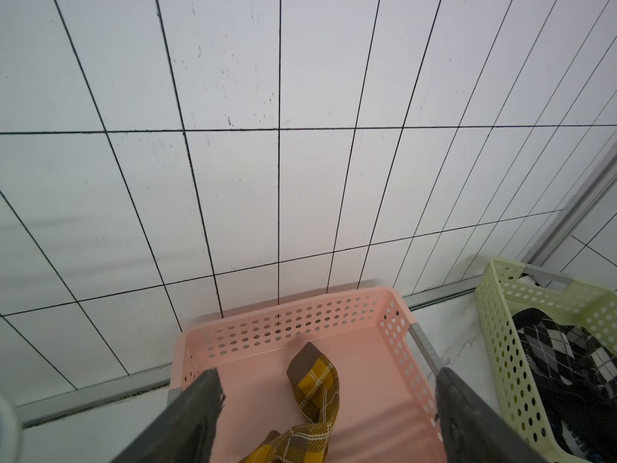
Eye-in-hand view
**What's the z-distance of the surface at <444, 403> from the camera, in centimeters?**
8.4

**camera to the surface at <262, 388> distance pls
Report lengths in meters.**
0.336

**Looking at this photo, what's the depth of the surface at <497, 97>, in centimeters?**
29.2

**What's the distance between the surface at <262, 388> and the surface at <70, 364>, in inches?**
8.9

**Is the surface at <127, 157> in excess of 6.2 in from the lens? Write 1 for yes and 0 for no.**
1

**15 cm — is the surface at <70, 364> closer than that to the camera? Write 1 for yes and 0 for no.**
0

